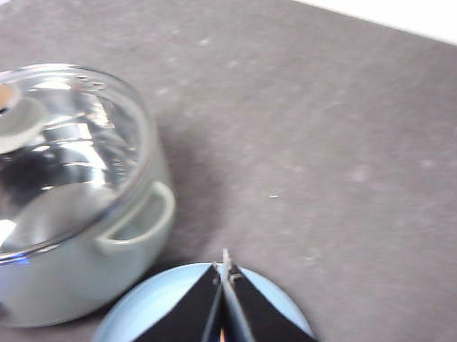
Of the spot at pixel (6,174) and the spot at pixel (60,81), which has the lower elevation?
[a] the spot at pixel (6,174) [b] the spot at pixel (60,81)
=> [a] the spot at pixel (6,174)
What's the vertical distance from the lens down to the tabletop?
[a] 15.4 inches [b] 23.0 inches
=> [a] 15.4 inches
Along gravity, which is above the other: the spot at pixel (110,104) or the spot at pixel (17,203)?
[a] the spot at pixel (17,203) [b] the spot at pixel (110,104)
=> [b] the spot at pixel (110,104)
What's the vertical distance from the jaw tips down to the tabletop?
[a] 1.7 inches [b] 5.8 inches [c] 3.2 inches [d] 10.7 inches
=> [d] 10.7 inches
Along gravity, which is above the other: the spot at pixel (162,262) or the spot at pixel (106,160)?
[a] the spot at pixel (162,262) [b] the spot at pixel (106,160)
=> [b] the spot at pixel (106,160)
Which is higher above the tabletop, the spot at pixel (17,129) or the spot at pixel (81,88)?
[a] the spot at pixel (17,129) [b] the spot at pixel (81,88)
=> [a] the spot at pixel (17,129)
